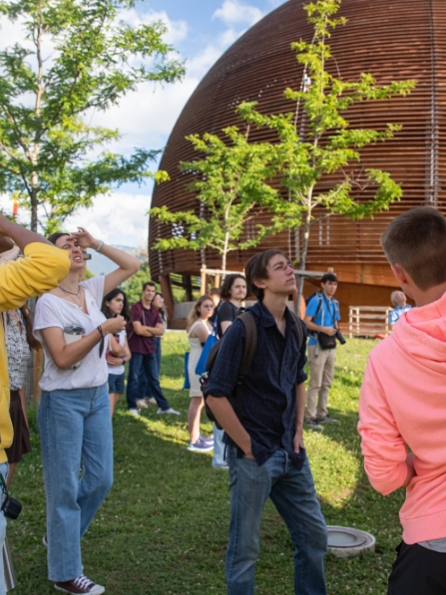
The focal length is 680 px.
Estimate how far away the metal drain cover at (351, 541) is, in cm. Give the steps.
Edges: (327, 540), (375, 544)
True size ≈ 33.8 cm
Size in the image = √((375 − 327)² + (544 − 540)²) = 48 px
Distance from the camera = focal length × true size / size in the image = 680 × 33.8 / 48 = 478.8 cm
